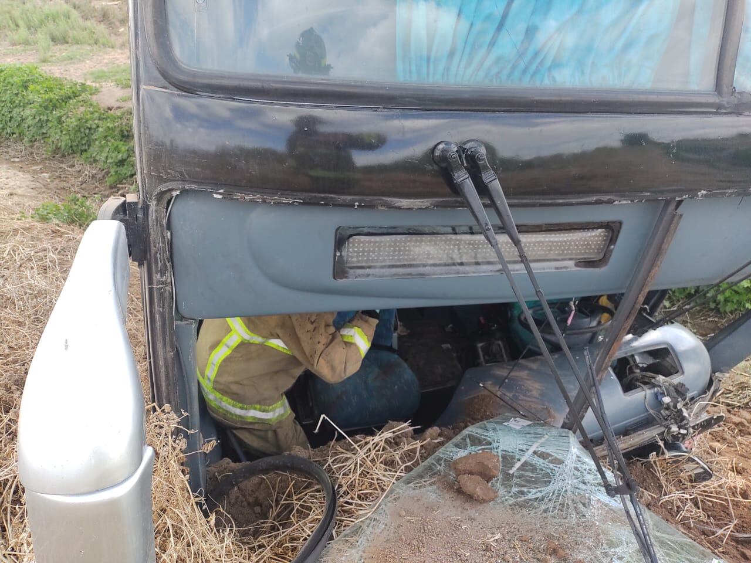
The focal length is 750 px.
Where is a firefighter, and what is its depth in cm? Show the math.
Location: (274, 369)
Opposite edges: (208, 405), (393, 315)
Size in pixels = √((393 − 208)² + (405 − 315)²) = 206 px
Real size ≈ 85.0 cm
Depth = focal length × real size / size in pixels = 750 × 85.0 / 206 = 309.5 cm
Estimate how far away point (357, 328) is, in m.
2.926
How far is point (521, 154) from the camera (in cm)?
220.0
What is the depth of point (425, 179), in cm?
214.9
